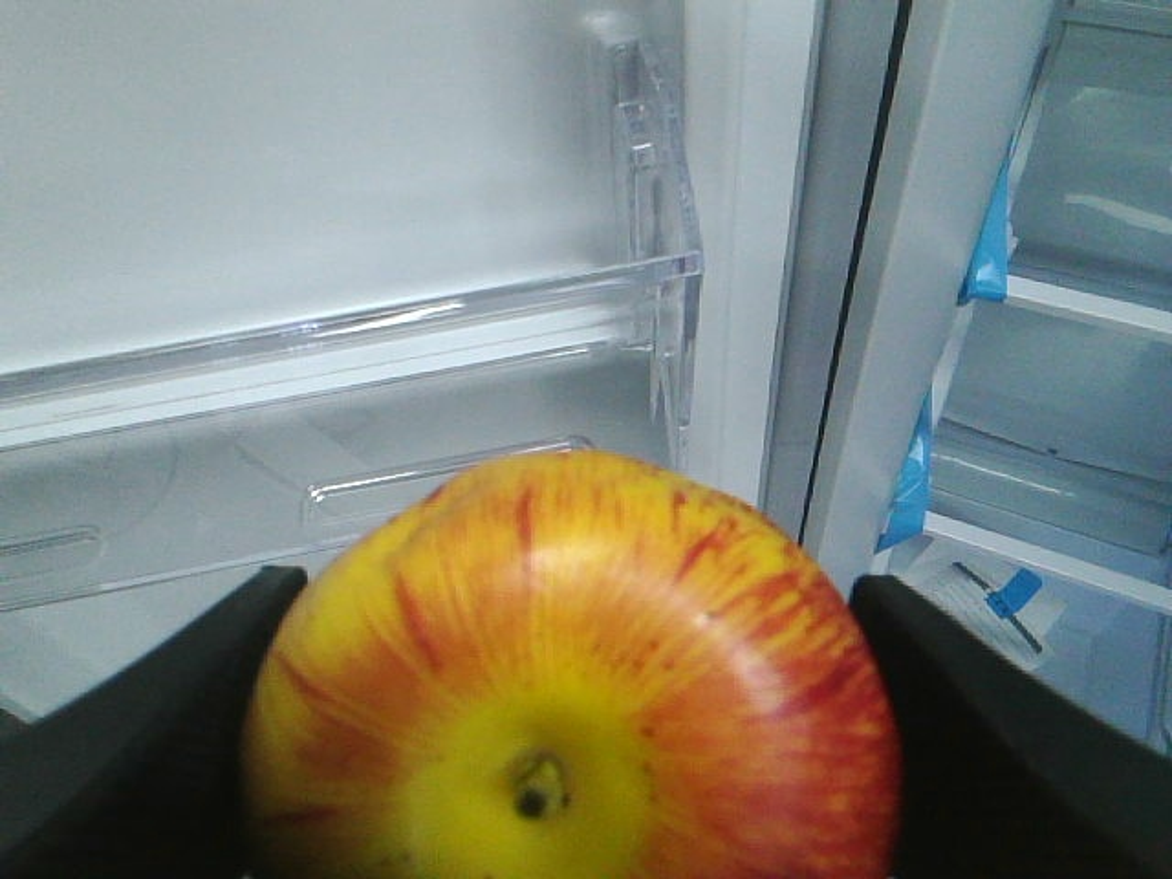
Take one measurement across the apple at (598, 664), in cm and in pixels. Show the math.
True span ≈ 6.3 cm
Edge pixels: (264, 664), (874, 664)
Span in pixels = 874 − 264 = 610 px
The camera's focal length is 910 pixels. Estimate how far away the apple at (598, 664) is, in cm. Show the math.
Distance from the camera = focal length × true span / span in pixels = 910 × 6.3 / 610 = 9.4 cm
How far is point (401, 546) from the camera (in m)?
0.10
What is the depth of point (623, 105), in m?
0.24
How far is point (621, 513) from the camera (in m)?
0.09
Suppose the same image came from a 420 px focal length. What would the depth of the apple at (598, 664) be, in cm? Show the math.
Distance from the camera = focal length × true span / span in pixels = 420 × 6.3 / 610 = 4.3 cm
